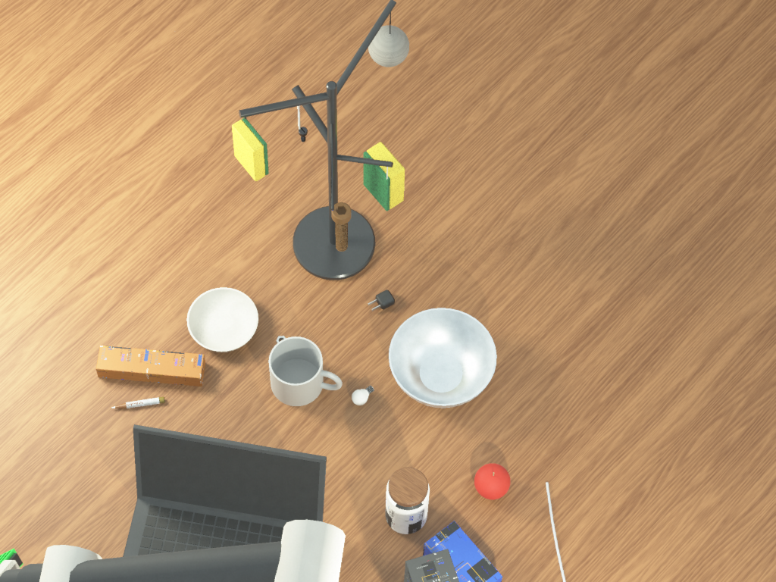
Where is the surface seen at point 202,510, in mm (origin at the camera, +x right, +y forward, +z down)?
(-306, 3248, 362)

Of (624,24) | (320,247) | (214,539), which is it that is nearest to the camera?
(214,539)

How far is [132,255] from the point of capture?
3477 mm

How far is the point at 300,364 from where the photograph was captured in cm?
338.1

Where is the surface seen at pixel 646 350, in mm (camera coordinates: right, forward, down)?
(447, 3409, 103)

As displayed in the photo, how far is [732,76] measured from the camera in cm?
367.1

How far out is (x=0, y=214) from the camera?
3.510m

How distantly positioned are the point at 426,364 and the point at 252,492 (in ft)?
1.308

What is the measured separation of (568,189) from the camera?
355.3 cm

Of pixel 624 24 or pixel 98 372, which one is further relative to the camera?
pixel 624 24

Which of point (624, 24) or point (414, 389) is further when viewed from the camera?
point (624, 24)

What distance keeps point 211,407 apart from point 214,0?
84.2 centimetres

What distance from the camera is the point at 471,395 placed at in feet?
10.921

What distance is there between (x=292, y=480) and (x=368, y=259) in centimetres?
49.4

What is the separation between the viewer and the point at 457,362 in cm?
338.8

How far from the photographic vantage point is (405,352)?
3.373m

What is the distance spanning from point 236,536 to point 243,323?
1.285 feet
